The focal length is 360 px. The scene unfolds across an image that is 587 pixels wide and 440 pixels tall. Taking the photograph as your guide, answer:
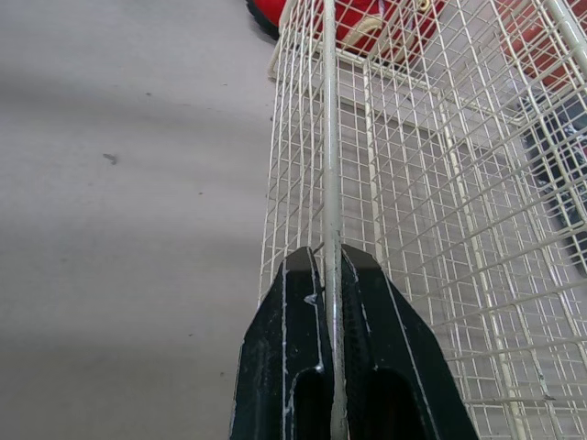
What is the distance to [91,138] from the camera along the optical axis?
0.18 meters

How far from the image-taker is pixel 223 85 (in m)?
0.23

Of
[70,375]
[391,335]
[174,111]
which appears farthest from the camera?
[174,111]

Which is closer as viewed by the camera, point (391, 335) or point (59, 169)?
point (391, 335)

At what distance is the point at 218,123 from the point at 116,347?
0.14m

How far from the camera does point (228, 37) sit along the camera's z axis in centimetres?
25.6

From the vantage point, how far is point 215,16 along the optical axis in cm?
26.0

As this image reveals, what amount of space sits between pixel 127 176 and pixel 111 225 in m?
0.03

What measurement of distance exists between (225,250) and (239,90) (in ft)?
0.38

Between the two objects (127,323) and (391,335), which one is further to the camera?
(127,323)

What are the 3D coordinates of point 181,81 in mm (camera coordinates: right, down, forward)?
(-69, -88, 222)

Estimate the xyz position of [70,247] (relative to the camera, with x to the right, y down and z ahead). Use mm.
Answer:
(-99, 12, 159)

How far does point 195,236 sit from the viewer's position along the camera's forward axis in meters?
0.18

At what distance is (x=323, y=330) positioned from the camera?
0.207 feet

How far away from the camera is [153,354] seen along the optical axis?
151mm

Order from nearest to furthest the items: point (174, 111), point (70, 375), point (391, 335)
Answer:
point (391, 335)
point (70, 375)
point (174, 111)

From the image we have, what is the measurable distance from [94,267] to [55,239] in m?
0.02

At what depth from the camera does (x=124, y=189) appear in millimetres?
179

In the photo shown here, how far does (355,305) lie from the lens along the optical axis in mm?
69

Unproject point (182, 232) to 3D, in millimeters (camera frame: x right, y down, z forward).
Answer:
(-55, 5, 179)

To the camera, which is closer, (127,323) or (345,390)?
(345,390)

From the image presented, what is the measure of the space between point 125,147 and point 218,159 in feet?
0.16
